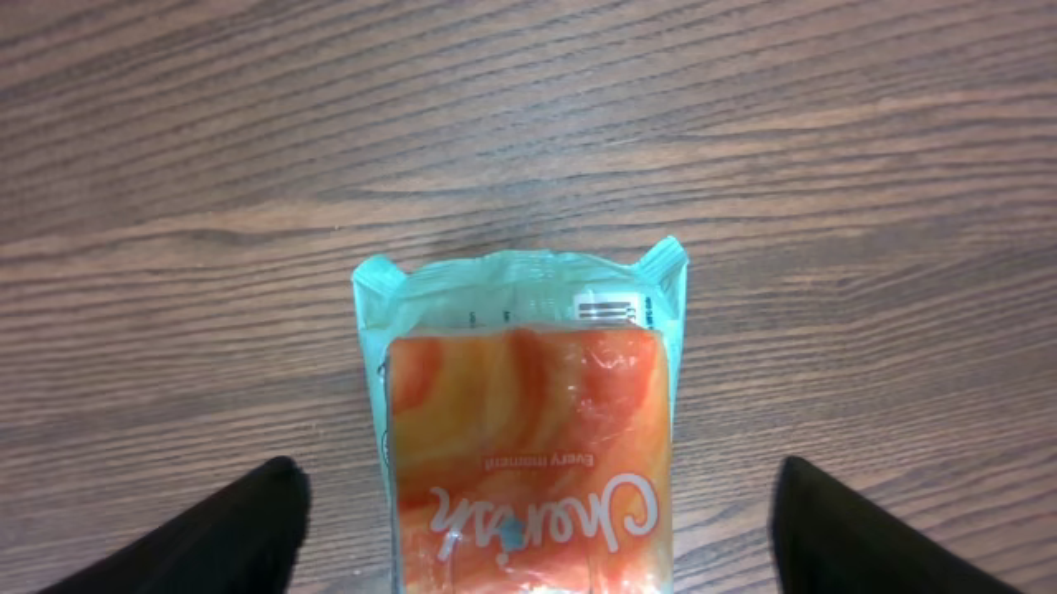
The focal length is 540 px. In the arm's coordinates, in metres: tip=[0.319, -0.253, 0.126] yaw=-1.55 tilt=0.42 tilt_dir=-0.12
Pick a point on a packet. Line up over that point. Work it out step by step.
Packet: at (522, 340)
Where the gripper would land: (524, 488)
Error right in the picture ≈ 0.000 m
Error up in the picture ≈ 0.026 m
Picture right, in the arm's axes = (cos(yaw), sin(yaw)) = (cos(-1.55), sin(-1.55)) = (0.021, -1.000)
Picture up, in the arm's axes = (-sin(yaw), cos(yaw)) = (1.000, 0.021)
Move = error right × picture right + error up × picture up = 0.000 × (0.021, -1.000) + 0.026 × (1.000, 0.021) = (0.026, 0.001) m
New position = tip + move = (0.319, -0.253) + (0.026, 0.001) = (0.345, -0.252) m
Length of the move = √(0.026² + 0.001²) = 0.026 m
Lined up to begin with (within 0.02 m)? 0.026 ≥ 0.02, so no
